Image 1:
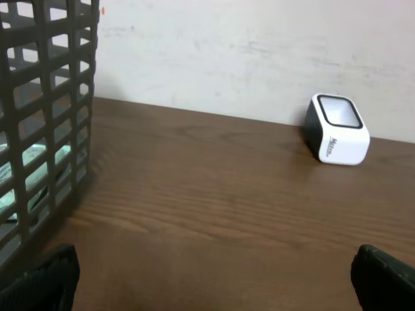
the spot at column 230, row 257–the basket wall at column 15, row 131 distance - 22.3 cm
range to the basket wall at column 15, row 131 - 17.4 cm
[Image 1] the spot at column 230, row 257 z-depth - 30.0 cm
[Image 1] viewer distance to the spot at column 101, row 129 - 49.1 cm
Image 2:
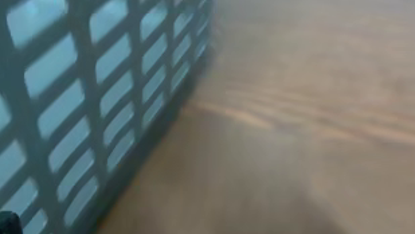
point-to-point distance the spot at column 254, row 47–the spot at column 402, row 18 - 16.4 cm
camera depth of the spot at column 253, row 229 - 27.1 cm
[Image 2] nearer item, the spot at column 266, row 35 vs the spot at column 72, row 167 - The spot at column 72, row 167
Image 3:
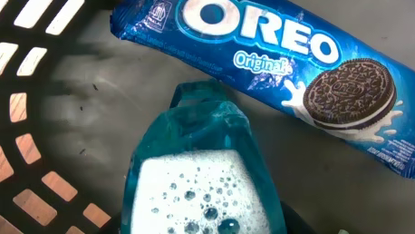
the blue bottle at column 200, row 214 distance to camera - 6.7 cm
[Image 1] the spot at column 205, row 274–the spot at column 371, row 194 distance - 30.8 cm
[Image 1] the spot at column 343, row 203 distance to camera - 40.9 cm
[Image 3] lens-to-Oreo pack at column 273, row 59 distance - 16.1 cm
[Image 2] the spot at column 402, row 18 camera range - 43.3 cm
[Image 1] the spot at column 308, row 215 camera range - 37.6 cm
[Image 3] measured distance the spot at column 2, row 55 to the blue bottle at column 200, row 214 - 12.8 cm
